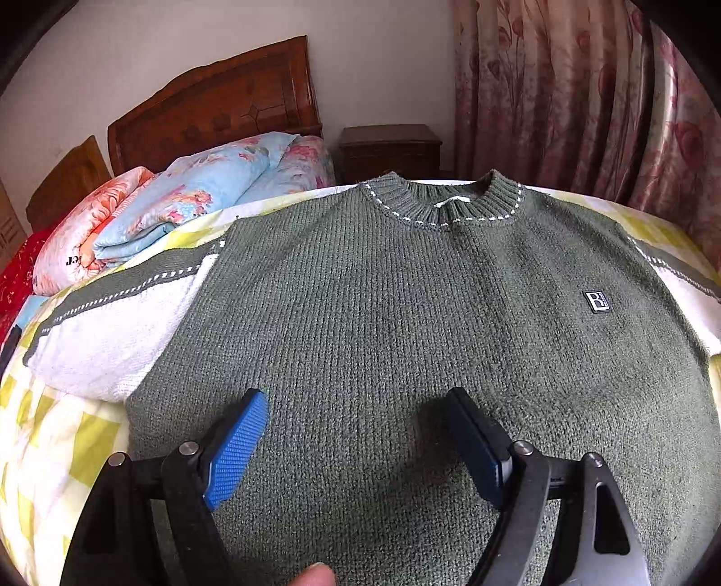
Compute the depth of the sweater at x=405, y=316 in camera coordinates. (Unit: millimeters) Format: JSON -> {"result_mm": 144}
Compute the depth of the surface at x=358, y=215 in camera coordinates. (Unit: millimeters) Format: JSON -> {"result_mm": 205}
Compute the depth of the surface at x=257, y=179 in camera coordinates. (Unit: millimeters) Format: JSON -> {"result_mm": 845}
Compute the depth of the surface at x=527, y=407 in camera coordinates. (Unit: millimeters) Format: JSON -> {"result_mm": 103}
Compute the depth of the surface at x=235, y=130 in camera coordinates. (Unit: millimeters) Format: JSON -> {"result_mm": 1135}
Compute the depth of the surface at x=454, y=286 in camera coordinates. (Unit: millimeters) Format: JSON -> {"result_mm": 155}
